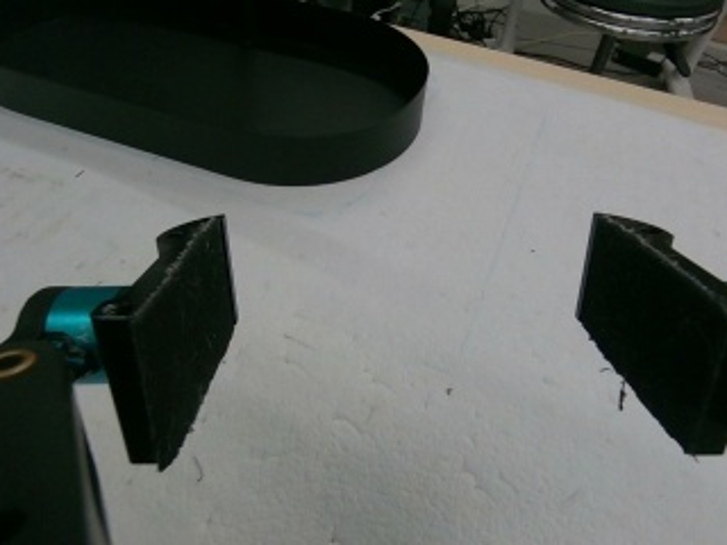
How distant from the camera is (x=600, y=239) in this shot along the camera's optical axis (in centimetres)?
10.4

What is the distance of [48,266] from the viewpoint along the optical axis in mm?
210

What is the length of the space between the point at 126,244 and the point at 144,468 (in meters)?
0.106

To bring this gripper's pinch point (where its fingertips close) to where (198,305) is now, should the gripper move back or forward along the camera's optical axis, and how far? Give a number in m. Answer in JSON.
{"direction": "back", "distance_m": 0.020}

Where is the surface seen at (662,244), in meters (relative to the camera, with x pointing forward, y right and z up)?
(0.092, 0.056, 0.005)

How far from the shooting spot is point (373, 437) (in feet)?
0.549

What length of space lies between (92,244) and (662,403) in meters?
0.223

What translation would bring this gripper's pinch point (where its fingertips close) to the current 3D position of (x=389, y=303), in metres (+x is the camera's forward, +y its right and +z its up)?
(0.094, 0.001, -0.006)

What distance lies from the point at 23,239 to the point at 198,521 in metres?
0.154

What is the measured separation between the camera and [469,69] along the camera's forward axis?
35.2 cm

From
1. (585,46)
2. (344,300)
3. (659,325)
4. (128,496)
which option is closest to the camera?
(659,325)

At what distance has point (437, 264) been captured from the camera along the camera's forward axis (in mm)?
222

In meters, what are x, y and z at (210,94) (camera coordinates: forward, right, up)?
(0.311, -0.097, 0.113)

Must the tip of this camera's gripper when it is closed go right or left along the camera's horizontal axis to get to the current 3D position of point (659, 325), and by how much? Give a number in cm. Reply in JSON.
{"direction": "right", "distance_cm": 4.3}

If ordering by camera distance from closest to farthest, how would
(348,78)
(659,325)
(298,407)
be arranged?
(659,325) → (298,407) → (348,78)

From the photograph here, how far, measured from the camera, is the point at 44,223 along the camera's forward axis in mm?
228

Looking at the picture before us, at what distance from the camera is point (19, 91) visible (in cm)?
27.2

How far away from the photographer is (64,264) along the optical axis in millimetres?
212

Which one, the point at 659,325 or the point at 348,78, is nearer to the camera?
the point at 659,325

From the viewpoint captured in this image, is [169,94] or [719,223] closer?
[719,223]

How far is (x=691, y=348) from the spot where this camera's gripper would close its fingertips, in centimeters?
5.5

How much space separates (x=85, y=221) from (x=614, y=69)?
2012 millimetres

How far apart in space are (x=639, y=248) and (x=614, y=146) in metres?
0.237

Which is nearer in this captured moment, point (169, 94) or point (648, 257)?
point (648, 257)

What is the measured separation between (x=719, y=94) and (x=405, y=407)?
208.6 centimetres

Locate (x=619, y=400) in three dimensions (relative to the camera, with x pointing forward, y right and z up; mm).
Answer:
(180, 94, -47)

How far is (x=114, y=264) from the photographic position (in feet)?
0.700
